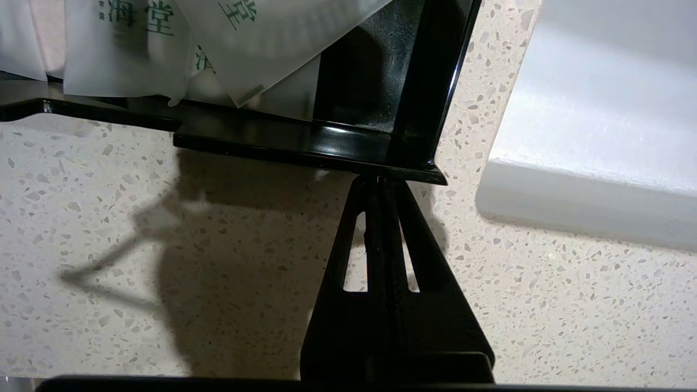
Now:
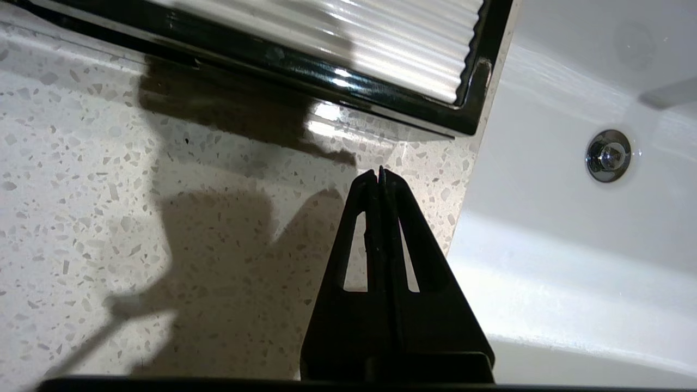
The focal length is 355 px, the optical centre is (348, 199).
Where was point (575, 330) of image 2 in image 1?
[657, 167]
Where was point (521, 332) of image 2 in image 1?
[594, 168]
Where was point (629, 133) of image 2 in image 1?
out of view
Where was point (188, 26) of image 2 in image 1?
moved
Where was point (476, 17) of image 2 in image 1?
out of view
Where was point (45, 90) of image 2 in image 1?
out of view
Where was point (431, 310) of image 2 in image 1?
on the gripper
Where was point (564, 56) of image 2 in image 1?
out of view
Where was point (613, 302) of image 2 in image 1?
out of view
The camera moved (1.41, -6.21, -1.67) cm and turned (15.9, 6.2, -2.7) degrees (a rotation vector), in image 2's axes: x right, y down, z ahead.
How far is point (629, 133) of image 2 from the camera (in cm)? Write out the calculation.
In image 1: out of view, so can't triangulate
Estimated depth ≈ 37.2 cm
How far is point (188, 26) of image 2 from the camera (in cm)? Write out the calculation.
In image 1: it moved, so can't triangulate
Estimated depth ≈ 9.4 cm
